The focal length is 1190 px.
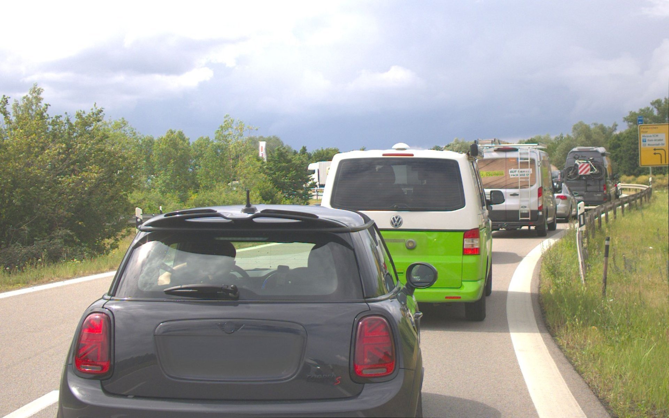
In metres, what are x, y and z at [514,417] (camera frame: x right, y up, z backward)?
(1.21, -1.41, -7.92)

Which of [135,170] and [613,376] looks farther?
[135,170]

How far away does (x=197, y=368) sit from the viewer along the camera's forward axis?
17.3 ft

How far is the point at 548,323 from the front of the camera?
13417mm

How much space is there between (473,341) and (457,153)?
364cm

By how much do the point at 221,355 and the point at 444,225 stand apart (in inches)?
291

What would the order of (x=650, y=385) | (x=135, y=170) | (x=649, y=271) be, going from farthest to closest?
(x=135, y=170) > (x=649, y=271) > (x=650, y=385)

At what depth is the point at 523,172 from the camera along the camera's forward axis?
106ft

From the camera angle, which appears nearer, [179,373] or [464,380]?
[179,373]

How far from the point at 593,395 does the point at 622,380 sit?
0.72 metres

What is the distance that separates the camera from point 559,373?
9.89 metres

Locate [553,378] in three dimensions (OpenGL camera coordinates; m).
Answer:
(1.84, -1.44, -9.95)

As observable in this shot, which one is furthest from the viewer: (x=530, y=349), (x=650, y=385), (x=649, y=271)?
(x=649, y=271)

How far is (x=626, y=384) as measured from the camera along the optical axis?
8772 mm

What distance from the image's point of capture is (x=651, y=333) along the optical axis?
40.1 feet

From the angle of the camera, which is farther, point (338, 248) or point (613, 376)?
point (613, 376)

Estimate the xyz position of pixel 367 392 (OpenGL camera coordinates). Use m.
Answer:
(0.15, -0.81, -5.19)

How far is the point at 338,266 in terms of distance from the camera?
5421 mm

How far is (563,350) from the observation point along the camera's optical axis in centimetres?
1130

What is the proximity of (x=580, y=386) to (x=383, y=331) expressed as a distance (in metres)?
4.25

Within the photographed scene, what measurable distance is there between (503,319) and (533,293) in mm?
3274

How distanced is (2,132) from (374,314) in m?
23.8

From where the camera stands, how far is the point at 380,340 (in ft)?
17.5
